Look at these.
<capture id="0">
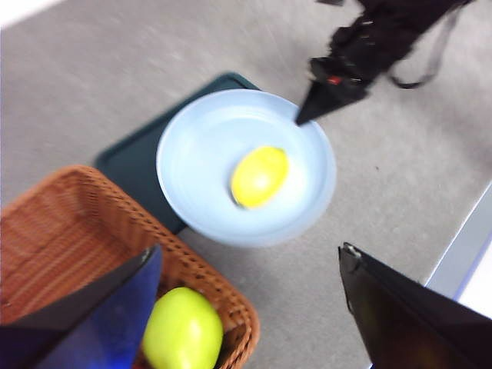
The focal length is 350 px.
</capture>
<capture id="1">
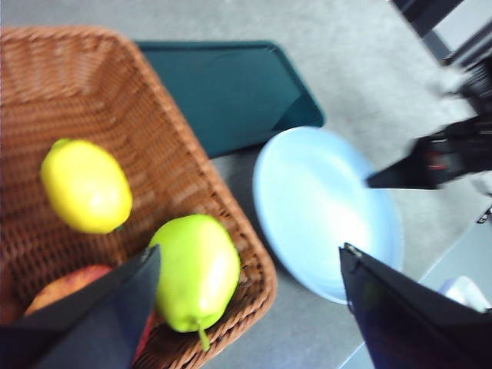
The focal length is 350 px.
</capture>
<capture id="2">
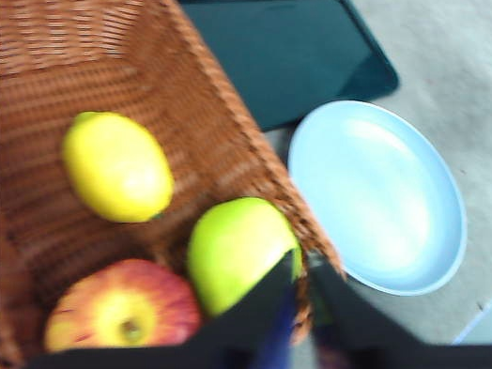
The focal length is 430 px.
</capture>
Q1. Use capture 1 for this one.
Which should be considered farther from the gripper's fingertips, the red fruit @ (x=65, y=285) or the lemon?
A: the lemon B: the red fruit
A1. A: the lemon

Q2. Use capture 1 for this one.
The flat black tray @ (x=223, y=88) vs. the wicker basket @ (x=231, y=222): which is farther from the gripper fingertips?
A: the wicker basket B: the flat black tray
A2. B: the flat black tray

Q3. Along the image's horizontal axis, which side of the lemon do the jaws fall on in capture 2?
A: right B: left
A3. A: right

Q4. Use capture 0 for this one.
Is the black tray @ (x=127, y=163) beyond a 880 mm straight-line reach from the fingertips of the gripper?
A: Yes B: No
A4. B: No

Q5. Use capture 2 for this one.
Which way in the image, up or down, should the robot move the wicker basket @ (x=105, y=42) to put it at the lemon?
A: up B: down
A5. B: down

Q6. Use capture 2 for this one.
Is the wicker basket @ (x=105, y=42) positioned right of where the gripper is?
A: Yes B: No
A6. B: No

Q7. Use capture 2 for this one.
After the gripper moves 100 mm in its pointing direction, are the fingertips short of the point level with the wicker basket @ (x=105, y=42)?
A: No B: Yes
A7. B: Yes

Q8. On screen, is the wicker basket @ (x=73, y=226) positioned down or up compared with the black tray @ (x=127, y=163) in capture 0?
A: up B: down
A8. B: down

